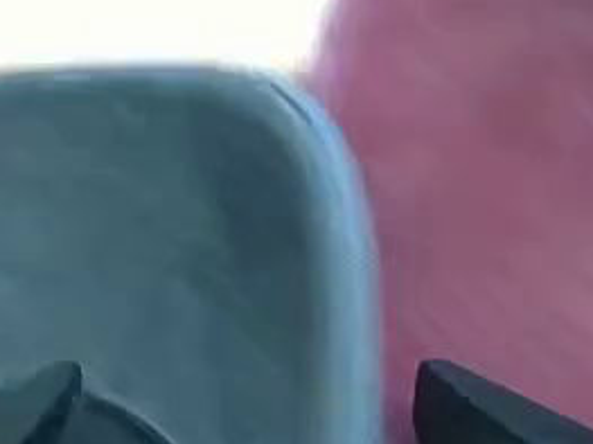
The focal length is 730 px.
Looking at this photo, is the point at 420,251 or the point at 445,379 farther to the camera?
the point at 420,251

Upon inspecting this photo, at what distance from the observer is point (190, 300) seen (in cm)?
15.5

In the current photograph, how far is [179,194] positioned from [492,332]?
0.07 metres

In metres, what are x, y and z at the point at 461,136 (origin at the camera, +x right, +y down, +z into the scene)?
(0.030, -0.016, 0.145)

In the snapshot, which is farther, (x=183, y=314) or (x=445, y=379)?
(x=183, y=314)

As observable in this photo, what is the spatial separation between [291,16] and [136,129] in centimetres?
3.9

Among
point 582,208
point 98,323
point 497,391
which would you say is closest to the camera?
point 497,391

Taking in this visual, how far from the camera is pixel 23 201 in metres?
0.16

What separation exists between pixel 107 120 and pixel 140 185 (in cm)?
1.6

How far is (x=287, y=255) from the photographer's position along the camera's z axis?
14.3cm

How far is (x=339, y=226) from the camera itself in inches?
5.37

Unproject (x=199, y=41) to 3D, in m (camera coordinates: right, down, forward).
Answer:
(-0.021, -0.038, 0.158)

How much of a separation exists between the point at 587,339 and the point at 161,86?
0.09 meters

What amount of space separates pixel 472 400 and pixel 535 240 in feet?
0.18

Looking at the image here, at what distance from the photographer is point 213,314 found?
15.3cm

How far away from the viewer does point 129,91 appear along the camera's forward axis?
0.15m

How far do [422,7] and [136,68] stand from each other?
5.9 centimetres

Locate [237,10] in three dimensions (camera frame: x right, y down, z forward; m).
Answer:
(-0.013, -0.043, 0.155)

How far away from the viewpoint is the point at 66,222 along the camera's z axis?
0.16m

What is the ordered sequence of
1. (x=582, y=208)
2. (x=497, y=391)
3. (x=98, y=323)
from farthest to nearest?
(x=98, y=323) → (x=582, y=208) → (x=497, y=391)

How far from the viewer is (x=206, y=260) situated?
15.2 cm

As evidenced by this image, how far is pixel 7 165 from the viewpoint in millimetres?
164
